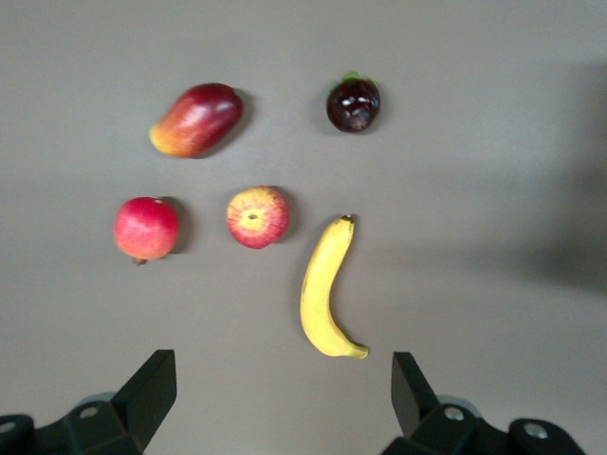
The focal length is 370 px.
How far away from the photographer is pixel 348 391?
1.688ft

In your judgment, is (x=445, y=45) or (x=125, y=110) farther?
(x=125, y=110)

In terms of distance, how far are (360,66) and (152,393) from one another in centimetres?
41.6

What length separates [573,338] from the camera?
0.461m

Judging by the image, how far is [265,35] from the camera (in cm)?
44.3

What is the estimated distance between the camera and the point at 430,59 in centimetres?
42.4

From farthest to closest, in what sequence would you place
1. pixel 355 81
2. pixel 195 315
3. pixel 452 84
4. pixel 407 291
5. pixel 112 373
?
1. pixel 112 373
2. pixel 195 315
3. pixel 407 291
4. pixel 452 84
5. pixel 355 81

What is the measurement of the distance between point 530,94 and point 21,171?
67.3 centimetres

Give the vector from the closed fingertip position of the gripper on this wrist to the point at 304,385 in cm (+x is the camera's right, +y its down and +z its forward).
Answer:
(0.8, 15.7, 35.7)

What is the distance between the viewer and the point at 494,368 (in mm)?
481

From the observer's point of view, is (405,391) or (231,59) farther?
(231,59)

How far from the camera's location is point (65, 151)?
50.3cm

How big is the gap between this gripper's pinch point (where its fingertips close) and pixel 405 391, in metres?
0.058

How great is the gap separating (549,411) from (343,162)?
426mm

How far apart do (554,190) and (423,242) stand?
0.162m

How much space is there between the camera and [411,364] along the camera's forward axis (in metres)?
0.135

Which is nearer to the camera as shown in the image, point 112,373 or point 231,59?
point 231,59

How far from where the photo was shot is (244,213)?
421 millimetres

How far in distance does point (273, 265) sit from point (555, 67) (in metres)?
0.407

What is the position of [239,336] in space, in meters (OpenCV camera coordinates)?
(-0.095, 0.148, 0.521)

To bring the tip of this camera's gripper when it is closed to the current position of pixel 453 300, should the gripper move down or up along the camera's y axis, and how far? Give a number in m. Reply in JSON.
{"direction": "down", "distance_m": 0.027}

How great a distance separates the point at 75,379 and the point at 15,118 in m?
0.396

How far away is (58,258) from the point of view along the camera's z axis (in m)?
0.535

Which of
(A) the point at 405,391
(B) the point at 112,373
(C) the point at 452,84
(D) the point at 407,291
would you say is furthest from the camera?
(B) the point at 112,373

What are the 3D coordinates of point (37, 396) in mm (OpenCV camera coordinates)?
(-433, 266, 586)

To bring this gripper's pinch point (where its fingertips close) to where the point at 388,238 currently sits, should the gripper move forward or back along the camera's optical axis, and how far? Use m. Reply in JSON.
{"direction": "forward", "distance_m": 0.305}

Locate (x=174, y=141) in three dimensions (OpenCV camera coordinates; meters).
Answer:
(-0.155, -0.106, 0.431)
